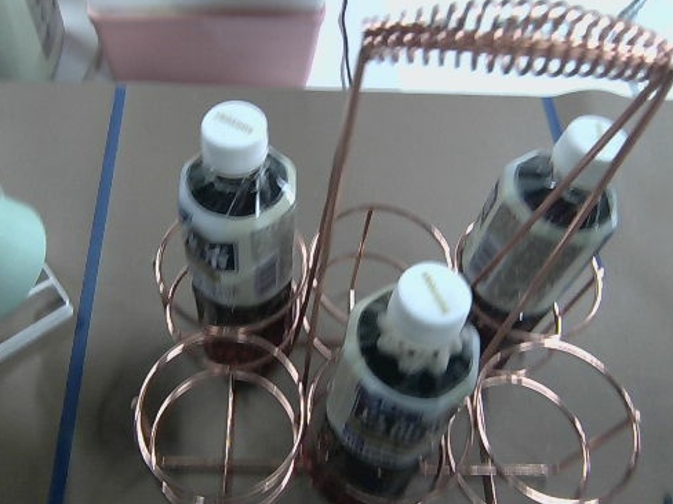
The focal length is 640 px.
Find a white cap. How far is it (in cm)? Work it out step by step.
Location: (235, 124)
Opposite edges: (235, 101), (235, 175)
Apparent span = 175 - 101 = 74 px
Real span: about 3.4 cm
Distance = focal length * real span / apparent span = 640 * 3.4 / 74 = 29.4 cm
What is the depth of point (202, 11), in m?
0.63
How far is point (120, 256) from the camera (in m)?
0.50
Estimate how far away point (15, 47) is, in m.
0.62
